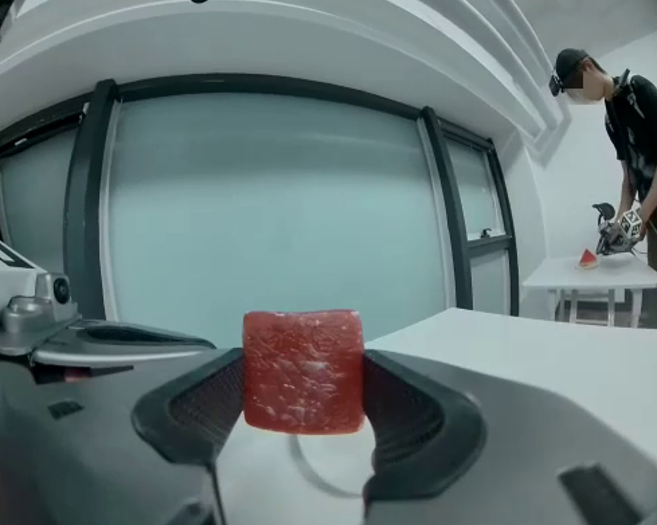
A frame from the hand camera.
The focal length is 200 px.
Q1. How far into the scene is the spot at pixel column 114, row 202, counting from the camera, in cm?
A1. The depth is 46.6 cm.

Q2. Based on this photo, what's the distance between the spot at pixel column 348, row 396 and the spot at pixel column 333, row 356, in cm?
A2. Roughly 2.6 cm.

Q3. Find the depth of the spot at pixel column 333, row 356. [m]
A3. Approximately 0.105 m.

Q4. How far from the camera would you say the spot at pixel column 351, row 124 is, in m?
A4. About 0.874 m.

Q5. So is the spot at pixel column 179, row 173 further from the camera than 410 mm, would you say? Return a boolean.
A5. True

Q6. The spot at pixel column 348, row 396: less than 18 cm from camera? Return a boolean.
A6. True

